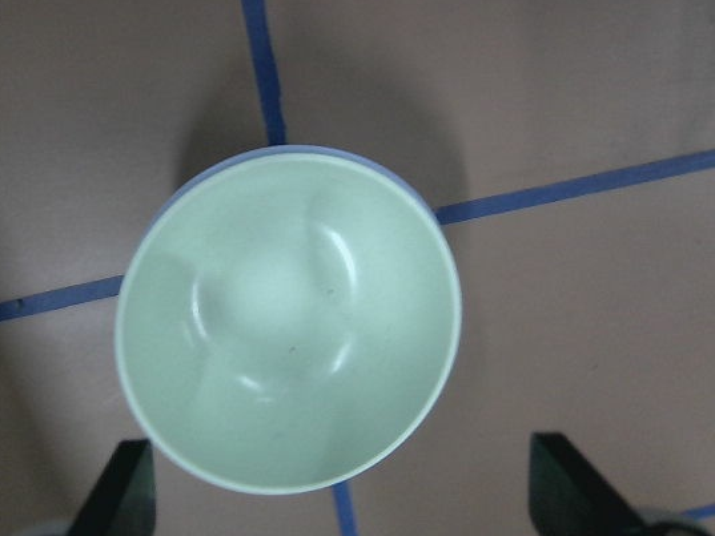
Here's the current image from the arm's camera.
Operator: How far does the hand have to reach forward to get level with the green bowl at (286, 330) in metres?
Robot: Approximately 0.146 m.
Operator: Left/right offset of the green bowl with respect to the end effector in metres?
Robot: 0.015 m to the left.
